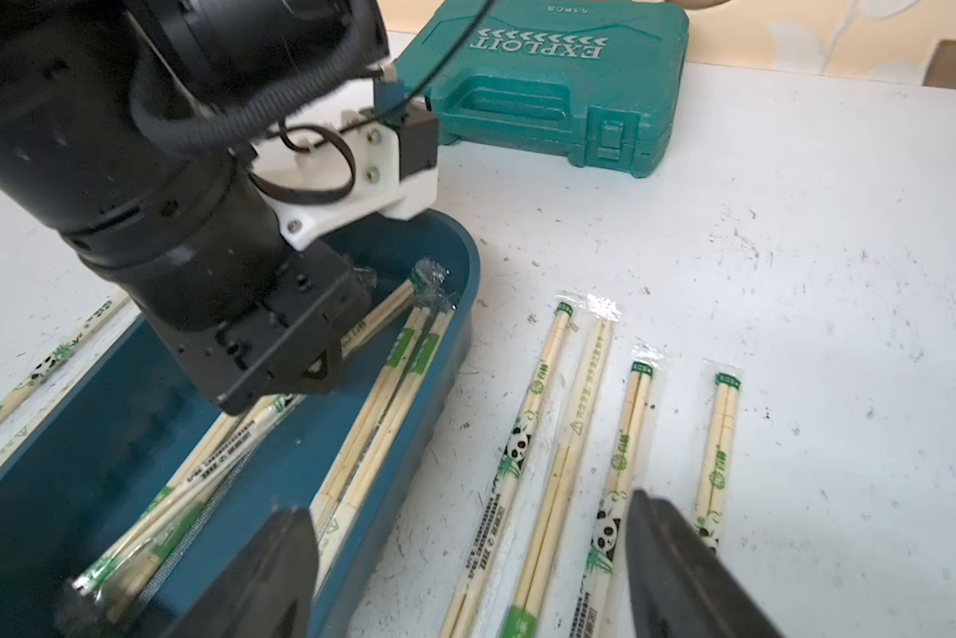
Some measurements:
Trimming one side off the image so that the part of the smooth plastic tray located at (74,486) is cut out, which side goes, the left or right?
=> Left
Imagine arms parked at each side of the frame. Which arm, right or left, would need to stretch more to reach the smooth plastic tray located at (74,486)?
=> Right
